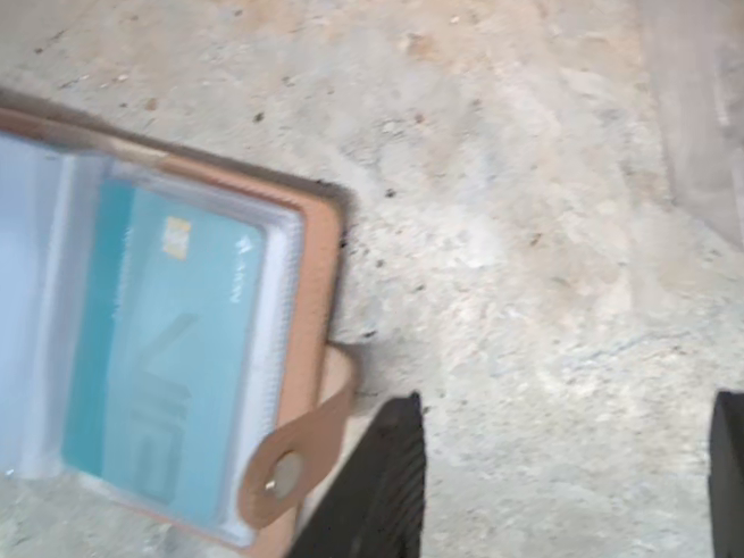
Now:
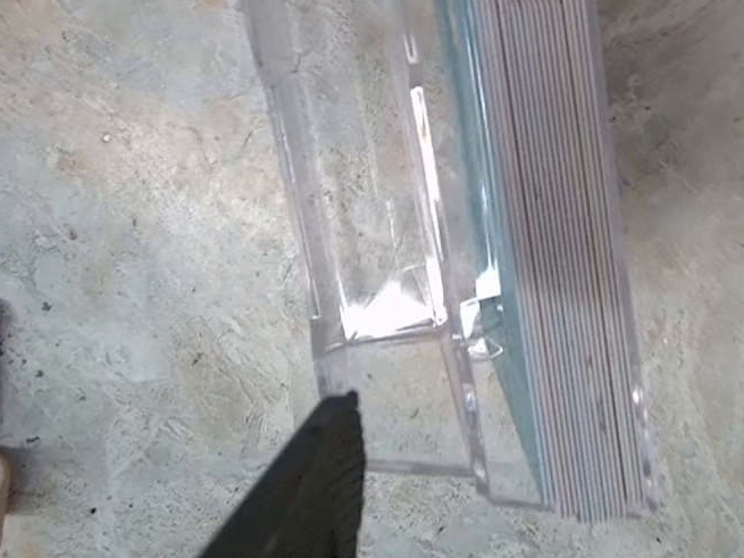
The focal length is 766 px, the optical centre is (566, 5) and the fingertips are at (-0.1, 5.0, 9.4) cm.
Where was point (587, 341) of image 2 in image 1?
out of view
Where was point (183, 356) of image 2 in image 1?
[522, 237]
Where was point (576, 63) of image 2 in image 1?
out of view
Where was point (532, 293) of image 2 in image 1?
out of view
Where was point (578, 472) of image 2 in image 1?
out of view
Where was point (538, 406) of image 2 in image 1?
out of view
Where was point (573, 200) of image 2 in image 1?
out of view
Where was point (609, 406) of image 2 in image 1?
out of view
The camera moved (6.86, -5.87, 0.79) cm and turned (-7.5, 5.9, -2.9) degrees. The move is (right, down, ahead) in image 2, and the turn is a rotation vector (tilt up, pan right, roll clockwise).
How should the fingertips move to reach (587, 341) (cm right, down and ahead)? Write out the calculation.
Match in image 1: out of view, so can't triangulate
Depth by eye ≈ 12.4 cm
Right of the camera ≈ 0.3 cm
Down from the camera ≈ 5.1 cm
From the fingertips = (right, down, depth) - fingertips = (0.3, 5.1, 12.4) - (-0.1, 5.0, 9.4) = (0.4, 0.1, 3.0) cm
If I closed now, would that point be between the fingertips? no
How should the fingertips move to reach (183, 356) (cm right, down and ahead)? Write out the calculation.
Match in image 1: (522, 237)
Lens distortion: small
With the camera's turn undone = (522, 237) rotated by (7.5, -5.9, 2.9) degrees = (436, 129)
Parallax in x = 436 - 183 = 253 px
Pixels from centre = 436 - 566 = -130 px
Depth = (focal length * move right - pixels from centre * move ahead) / parallax = (766 * 6.86 - (-130) * 0.79) / 253 = (5254.76 - (-102.7)) / 253 = 5357.46 / 253 = 21.2 cm
Right of the camera ≈ -10.5 cm
Down from the camera ≈ 8.9 cm
From the fingertips = (right, down, depth) - fingertips = (-10.5, 8.9, 21.2) - (-0.1, 5.0, 9.4) = (-10.4, 3.9, 11.8) cm
If I closed now, would that point be between the fingertips? no
